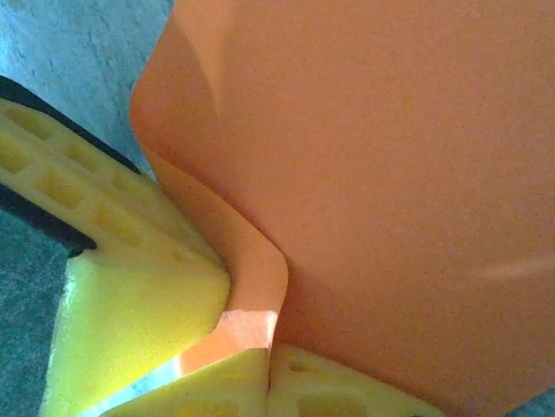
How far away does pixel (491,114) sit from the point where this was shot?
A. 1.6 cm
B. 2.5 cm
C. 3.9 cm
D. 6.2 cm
D.
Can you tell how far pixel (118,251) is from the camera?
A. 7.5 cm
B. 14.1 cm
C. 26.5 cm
A.
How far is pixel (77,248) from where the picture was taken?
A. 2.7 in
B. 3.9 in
A.
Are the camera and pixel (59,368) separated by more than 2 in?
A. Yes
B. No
A.
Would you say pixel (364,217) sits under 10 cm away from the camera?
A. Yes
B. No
A.
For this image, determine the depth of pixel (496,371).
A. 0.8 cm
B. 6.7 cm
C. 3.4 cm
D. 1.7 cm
B.
